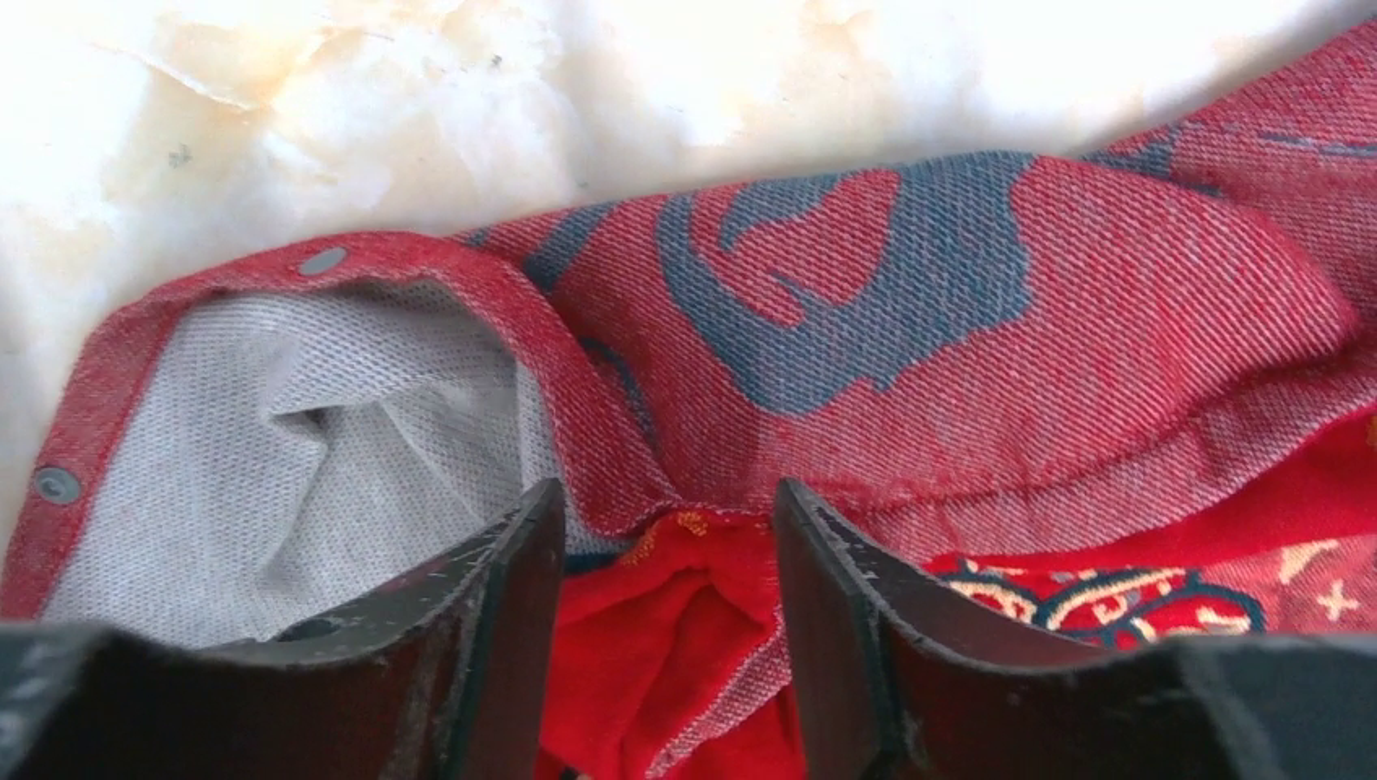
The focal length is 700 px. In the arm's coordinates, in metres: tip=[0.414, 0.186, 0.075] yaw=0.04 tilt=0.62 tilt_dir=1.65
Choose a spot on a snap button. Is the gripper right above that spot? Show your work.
Snap button: pixel (54, 483)
Where the gripper would land: (675, 449)
Offset right in the image ≈ -0.180 m
Offset up in the image ≈ -0.018 m
Image right, in the arm's axes = (cos(yaw), sin(yaw)) = (cos(0.04), sin(0.04)) = (0.999, 0.040)
Image up, in the arm's axes = (-sin(yaw), cos(yaw)) = (-0.040, 0.999)
Move = offset right · image right + offset up · image up = -0.180 · (0.999, 0.040) + (-0.018) · (-0.040, 0.999) = (-0.179, -0.025) m
New position = tip + move = (0.414, 0.186) + (-0.179, -0.025) = (0.235, 0.161) m
Distance to move = √((-0.179)² + (-0.025)²) = 0.181 m
Lined up (within 0.02 m)? 0.181 ≥ 0.02, so no
